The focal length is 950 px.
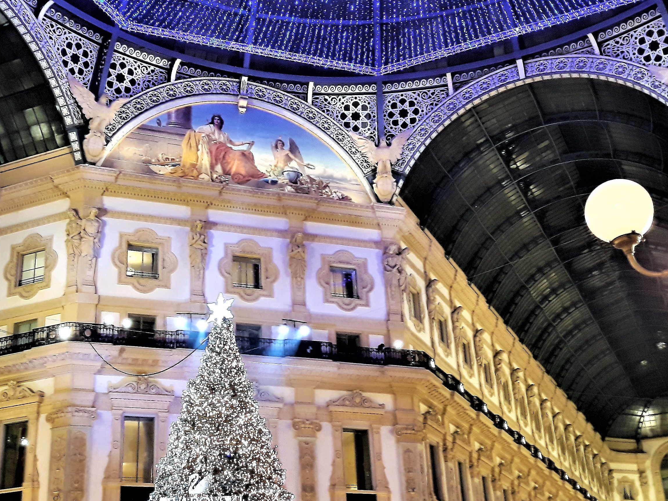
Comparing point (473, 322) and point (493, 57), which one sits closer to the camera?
point (493, 57)

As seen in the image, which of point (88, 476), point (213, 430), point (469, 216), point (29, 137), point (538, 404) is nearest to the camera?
point (213, 430)

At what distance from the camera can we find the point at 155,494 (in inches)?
886

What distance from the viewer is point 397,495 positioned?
3013cm

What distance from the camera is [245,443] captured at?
22.1 m

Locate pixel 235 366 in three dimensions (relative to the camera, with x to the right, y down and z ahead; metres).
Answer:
(-2.42, 2.85, 23.12)

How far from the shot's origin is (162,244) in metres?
31.3

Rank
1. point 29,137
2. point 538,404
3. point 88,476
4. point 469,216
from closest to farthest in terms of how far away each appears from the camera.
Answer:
point 88,476 → point 29,137 → point 469,216 → point 538,404

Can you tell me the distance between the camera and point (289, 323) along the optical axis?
3159 centimetres

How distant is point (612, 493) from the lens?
7284 centimetres

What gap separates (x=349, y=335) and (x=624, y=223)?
2508cm

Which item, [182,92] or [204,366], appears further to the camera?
[182,92]

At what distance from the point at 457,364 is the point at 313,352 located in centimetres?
1077

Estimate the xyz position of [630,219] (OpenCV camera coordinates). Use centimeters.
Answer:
(235, -24, 773)

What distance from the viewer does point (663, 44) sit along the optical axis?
33.0 meters

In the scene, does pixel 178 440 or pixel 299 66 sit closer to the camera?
pixel 178 440

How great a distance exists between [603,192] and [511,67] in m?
28.7

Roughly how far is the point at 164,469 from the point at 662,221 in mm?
30913

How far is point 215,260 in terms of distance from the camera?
31831 millimetres

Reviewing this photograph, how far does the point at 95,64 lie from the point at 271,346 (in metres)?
11.4

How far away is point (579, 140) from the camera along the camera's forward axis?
39494 millimetres

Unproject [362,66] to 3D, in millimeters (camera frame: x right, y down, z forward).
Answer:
(1043, -6918, 35885)

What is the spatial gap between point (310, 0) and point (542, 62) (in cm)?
872
